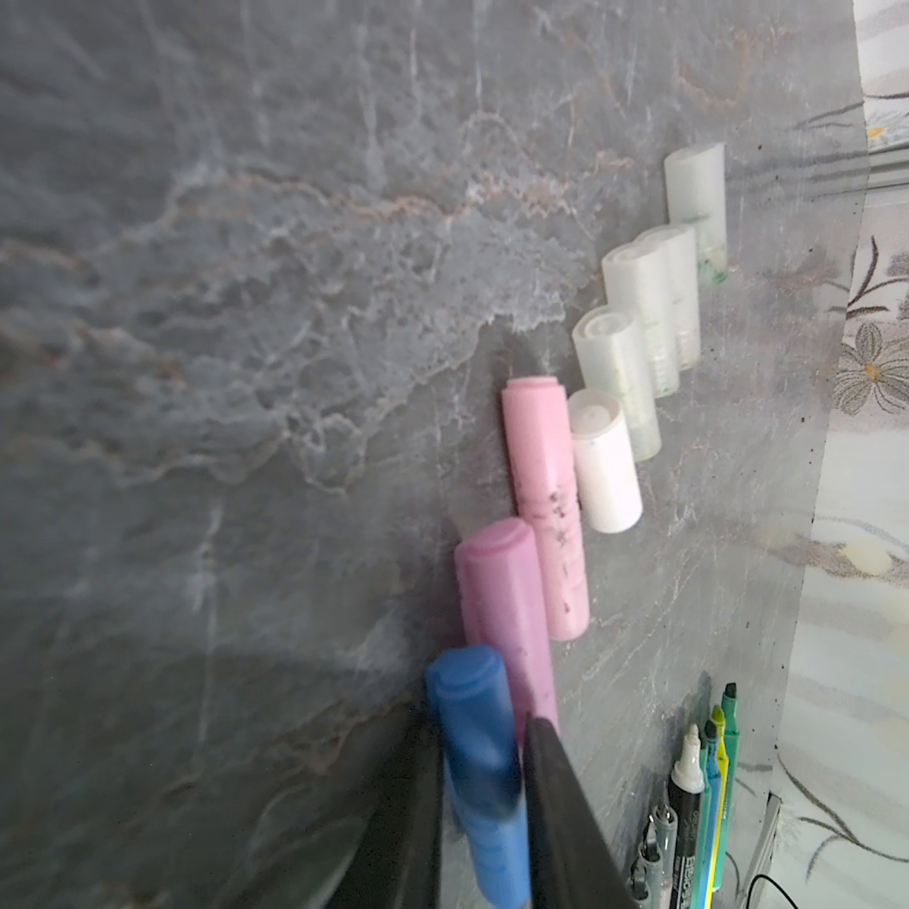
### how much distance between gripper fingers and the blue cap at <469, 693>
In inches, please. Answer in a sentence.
The distance separating the blue cap at <469, 693> from the fingertips is 0.6 inches.

